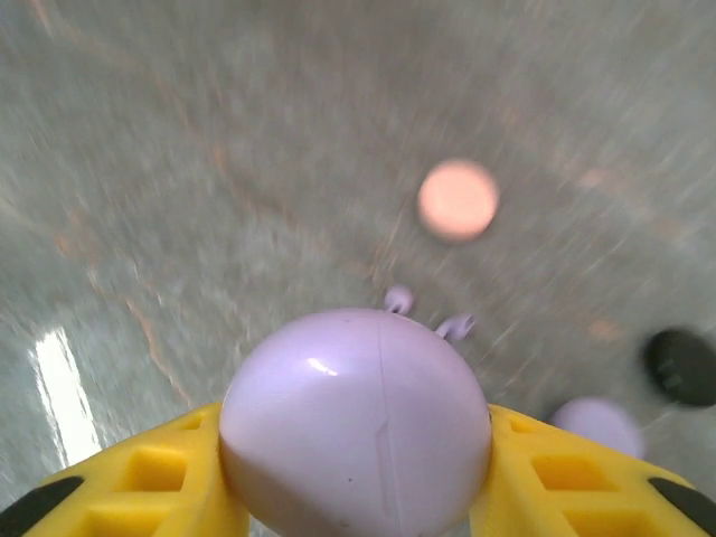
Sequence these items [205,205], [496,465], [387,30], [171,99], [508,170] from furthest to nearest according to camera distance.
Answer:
[387,30], [508,170], [171,99], [205,205], [496,465]

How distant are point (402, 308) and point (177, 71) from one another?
0.22 metres

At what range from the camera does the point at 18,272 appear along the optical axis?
0.778 feet

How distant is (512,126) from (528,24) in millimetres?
109

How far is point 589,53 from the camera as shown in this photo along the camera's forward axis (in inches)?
14.18

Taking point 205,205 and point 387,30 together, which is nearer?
point 205,205

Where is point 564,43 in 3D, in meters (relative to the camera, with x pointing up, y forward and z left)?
(0.184, 0.360, -0.168)

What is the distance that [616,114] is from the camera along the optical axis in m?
0.34

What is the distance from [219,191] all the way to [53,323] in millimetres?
115

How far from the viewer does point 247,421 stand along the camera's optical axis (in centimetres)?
7.0

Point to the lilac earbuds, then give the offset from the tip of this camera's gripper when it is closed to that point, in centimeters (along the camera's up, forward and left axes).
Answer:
[397,299], offset (1.5, 16.0, -2.0)

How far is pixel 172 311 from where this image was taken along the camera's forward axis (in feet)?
0.80

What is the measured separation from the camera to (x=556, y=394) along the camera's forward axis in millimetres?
261

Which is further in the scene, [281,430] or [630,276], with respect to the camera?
[630,276]

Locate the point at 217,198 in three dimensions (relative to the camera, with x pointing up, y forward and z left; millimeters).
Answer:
(41, 268, 89)

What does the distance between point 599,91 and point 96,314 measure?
0.39m

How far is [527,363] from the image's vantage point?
10.41 inches

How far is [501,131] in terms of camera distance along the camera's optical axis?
0.32 metres
